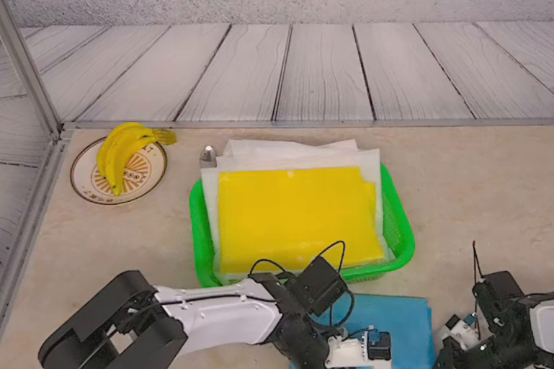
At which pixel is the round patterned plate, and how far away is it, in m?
(145, 171), 1.146 m
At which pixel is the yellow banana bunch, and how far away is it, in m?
(122, 140), 1.124 m
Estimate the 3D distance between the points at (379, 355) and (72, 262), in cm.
59.9
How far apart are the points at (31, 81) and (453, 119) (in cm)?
93.7
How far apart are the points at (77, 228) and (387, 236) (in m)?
0.598
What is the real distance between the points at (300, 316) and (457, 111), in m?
0.760
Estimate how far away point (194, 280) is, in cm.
89.3
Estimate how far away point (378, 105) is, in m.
1.240
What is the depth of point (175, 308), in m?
0.520
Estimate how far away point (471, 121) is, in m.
1.262
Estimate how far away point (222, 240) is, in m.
0.932
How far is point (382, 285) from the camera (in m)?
0.974
